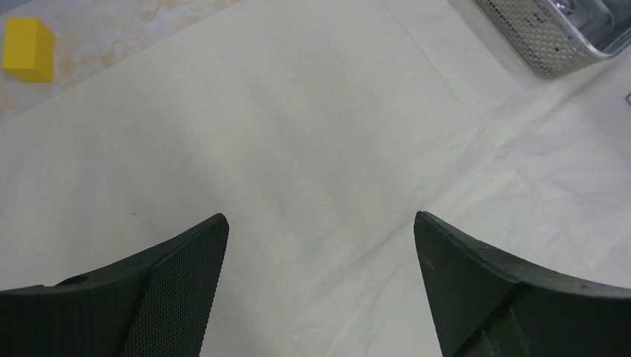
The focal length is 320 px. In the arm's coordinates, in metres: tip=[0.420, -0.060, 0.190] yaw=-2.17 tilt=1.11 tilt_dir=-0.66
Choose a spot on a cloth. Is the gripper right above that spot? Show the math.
Cloth: at (321, 117)
Where the gripper would land: (300, 239)
Error right in the image: about 0.019 m
Error up in the image: about 0.126 m
Image right, in the arm's axes = (cos(yaw), sin(yaw)) = (cos(-2.17), sin(-2.17)) = (-0.564, -0.826)
Image up, in the arm's axes = (-sin(yaw), cos(yaw)) = (0.826, -0.564)
Move = error right * image right + error up * image up = 0.019 * (-0.564, -0.826) + 0.126 * (0.826, -0.564) = (0.093, -0.087) m
New position = tip + move = (0.420, -0.060) + (0.093, -0.087) = (0.513, -0.147) m
Distance to move = sqrt(0.093^2 + (-0.087)^2) = 0.127 m
Lined up (within 0.02 m)? 0.127 >= 0.02, so no
